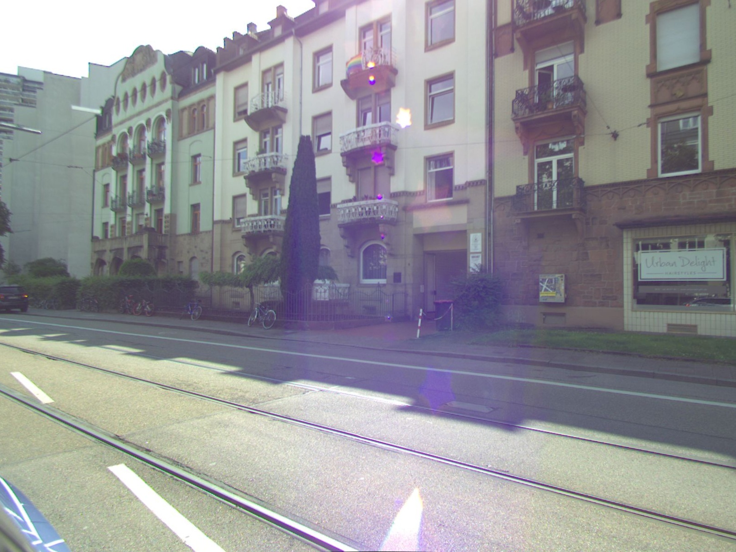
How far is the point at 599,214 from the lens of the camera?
632 inches

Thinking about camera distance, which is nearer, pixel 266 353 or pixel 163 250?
pixel 266 353

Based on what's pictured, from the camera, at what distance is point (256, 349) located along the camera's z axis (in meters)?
12.2

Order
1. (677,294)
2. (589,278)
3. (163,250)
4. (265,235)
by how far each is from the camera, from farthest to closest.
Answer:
(163,250) > (265,235) > (677,294) > (589,278)

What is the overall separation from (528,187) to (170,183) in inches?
1049

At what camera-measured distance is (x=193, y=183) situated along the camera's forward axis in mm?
33514

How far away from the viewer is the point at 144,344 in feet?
42.6

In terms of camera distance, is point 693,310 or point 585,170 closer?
point 693,310

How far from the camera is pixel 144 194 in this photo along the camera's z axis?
3694 cm

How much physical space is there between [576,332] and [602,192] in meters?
5.24

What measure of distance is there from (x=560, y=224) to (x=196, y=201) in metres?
25.1

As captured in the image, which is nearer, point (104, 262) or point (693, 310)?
point (693, 310)

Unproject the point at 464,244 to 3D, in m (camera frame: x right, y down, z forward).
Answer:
(4.28, -1.37, 20.10)

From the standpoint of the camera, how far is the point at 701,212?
14194mm

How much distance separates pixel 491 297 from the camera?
16848mm

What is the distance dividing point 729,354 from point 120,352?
13836 millimetres

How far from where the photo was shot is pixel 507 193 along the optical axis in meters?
18.3

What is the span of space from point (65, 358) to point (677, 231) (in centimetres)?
1736

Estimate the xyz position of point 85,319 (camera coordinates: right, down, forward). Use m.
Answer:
(-14.42, 2.14, 23.90)

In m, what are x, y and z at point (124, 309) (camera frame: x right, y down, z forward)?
(-13.76, 1.86, 26.39)

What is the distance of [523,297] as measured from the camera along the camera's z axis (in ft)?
58.2

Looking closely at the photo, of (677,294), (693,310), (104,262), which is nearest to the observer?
(693,310)

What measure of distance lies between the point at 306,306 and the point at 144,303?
11057mm
